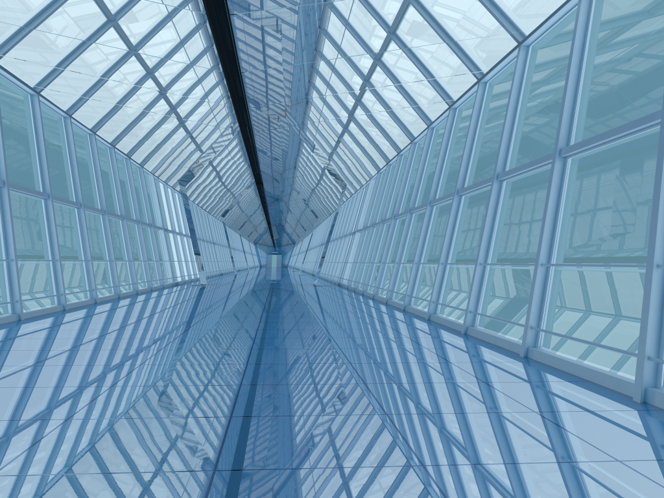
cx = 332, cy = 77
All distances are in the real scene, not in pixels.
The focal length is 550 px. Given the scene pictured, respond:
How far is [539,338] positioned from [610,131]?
234 cm

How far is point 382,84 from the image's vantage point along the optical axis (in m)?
10.1

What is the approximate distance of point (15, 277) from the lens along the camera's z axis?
9.25m

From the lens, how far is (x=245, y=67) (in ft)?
25.6

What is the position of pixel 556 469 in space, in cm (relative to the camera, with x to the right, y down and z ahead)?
(108, 190, 266)

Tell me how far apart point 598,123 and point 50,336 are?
128 ft

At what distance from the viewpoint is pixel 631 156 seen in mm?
38821

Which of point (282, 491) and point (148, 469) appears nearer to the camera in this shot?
point (282, 491)

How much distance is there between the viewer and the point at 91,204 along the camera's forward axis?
29.1m

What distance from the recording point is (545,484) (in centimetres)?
248

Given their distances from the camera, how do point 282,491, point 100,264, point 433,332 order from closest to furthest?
1. point 282,491
2. point 433,332
3. point 100,264

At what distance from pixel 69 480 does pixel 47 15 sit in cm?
601

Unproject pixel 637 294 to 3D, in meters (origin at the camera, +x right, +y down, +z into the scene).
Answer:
(19.14, 13.60, 34.45)

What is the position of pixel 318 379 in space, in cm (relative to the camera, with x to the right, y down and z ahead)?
(-11, 255, 465)

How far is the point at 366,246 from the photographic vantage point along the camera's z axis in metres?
19.6

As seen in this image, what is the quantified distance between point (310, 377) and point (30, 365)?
2.69 metres

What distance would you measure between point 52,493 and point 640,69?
47961 mm

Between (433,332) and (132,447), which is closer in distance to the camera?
(132,447)

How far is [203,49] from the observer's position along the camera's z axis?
7.24 meters

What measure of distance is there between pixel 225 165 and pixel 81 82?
694 centimetres

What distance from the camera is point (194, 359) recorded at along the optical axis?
555 cm

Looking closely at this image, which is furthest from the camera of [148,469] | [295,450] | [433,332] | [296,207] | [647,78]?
[647,78]
